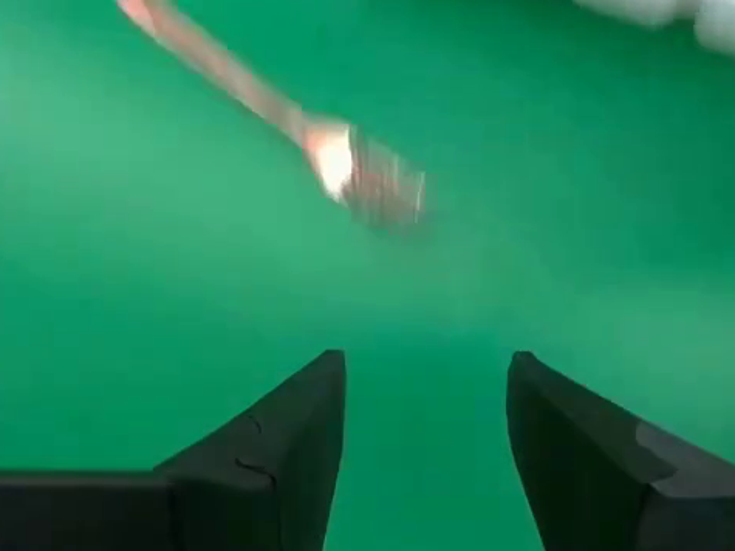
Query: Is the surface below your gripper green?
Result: Yes, the surface is green.
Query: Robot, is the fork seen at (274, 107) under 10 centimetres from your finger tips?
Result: No.
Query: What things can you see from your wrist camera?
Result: I can see a shiny fork, a green surface, part of a white object at the top right, and my two dark gripper jaws.
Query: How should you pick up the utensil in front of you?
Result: Grasp it gently across its handle, keeping the jaws clear of the prongs.
